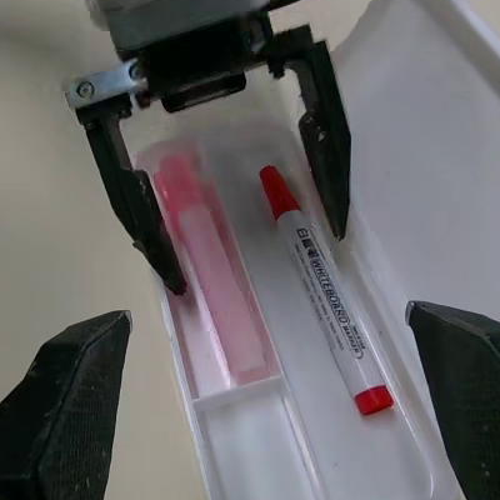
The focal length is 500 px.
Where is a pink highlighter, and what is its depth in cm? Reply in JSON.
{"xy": [178, 186], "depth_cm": 24.7}
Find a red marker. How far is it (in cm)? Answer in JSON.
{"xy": [359, 368], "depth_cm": 20.1}
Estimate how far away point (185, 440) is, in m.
0.198
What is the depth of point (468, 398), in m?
0.080
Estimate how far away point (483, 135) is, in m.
0.176
